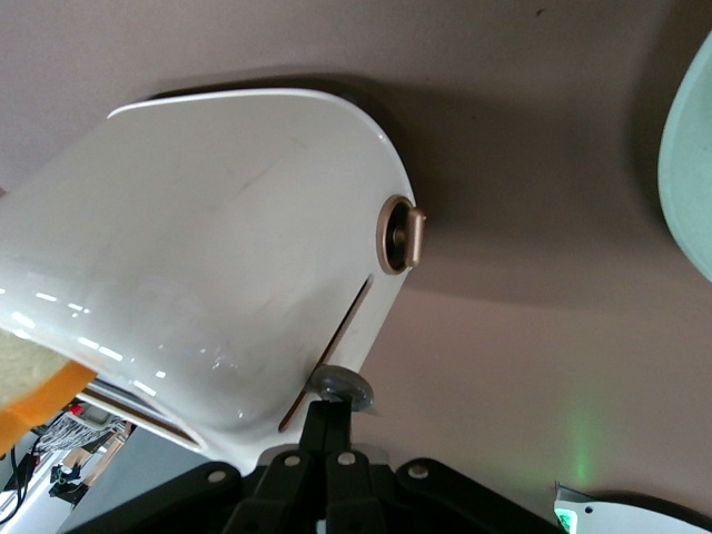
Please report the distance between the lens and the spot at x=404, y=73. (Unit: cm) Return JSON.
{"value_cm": 19.8}

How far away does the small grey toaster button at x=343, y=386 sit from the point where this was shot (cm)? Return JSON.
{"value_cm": 15.4}

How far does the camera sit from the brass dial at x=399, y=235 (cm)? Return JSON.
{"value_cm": 21.2}

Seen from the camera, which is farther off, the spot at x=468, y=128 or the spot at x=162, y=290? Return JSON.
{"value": "spot at x=468, y=128"}

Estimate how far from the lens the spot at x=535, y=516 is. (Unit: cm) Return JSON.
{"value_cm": 8.6}

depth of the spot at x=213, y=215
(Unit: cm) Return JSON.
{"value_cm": 15.7}

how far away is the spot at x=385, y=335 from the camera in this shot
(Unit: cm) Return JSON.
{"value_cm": 38.6}

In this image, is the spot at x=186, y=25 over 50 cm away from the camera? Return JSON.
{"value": false}

